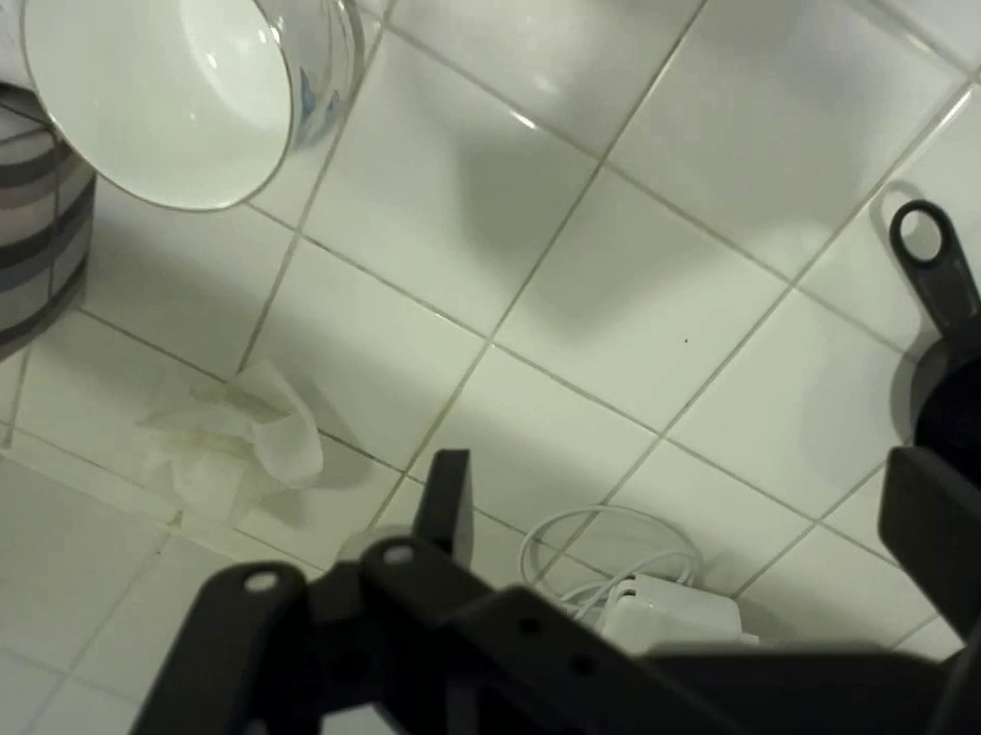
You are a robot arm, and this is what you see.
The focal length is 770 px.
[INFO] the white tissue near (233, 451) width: 10.1 centimetres
